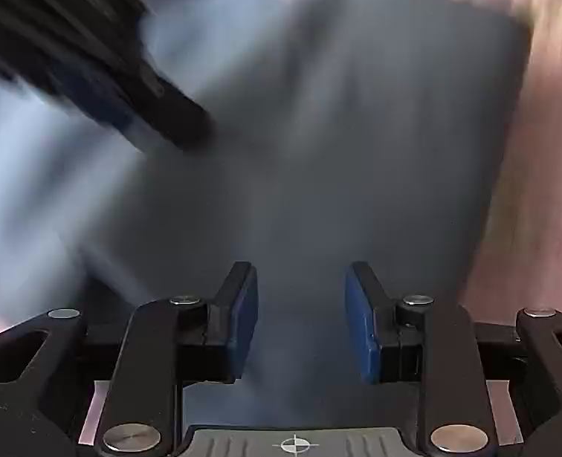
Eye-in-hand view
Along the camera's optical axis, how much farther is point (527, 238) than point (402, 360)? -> 148 mm
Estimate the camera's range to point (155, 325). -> 87 mm
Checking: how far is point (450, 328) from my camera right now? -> 86 mm
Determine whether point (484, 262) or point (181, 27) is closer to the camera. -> point (484, 262)
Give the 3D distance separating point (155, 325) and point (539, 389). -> 60 mm
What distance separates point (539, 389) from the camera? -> 75 mm
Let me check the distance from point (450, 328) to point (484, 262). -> 160 mm
